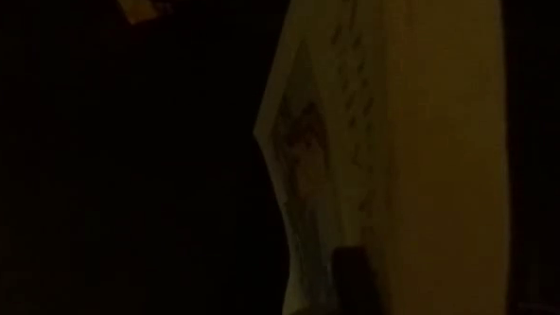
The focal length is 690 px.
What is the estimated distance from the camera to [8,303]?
0.315 meters

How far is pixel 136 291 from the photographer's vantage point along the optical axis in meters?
0.343

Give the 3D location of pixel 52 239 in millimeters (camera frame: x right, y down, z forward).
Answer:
(-109, 40, 332)

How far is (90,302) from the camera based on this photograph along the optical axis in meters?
0.331

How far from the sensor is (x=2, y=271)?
31.8 centimetres

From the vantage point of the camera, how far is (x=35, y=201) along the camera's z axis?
1.100ft

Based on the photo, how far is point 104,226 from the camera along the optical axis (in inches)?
13.63

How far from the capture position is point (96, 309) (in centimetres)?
33.1

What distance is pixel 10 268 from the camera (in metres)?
0.320

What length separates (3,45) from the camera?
357mm
